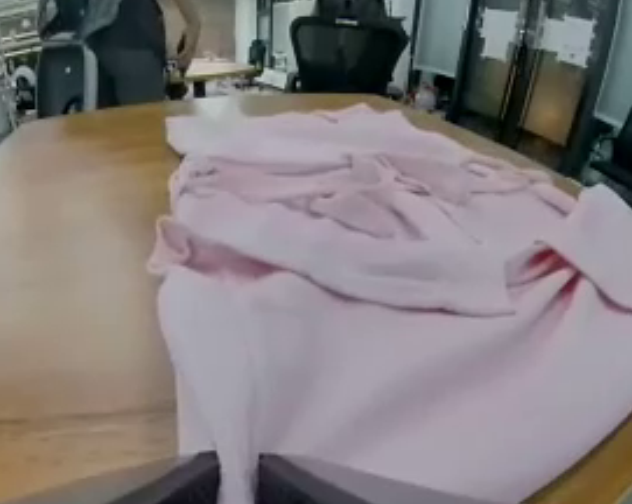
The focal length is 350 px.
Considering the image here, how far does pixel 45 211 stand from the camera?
0.993 ft

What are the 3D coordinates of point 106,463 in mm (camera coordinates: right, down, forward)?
(-91, 96, 123)

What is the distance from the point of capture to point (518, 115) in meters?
3.679

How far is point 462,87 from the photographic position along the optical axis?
419.9 cm

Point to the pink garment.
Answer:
[399,327]

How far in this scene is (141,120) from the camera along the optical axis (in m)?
0.633

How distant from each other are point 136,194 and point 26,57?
5326mm

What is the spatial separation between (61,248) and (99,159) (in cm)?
24.5

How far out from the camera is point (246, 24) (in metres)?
5.742

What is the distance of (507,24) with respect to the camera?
3.478 m

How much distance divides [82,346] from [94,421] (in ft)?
0.180

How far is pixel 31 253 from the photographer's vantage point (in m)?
0.240

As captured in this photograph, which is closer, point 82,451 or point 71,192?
point 82,451

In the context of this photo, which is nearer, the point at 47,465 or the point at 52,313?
the point at 47,465

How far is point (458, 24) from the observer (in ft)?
13.166

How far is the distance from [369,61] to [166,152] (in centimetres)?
140.4

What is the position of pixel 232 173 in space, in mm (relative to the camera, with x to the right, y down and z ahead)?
(-80, -78, 337)

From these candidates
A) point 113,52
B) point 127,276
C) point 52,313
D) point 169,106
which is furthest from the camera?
point 113,52
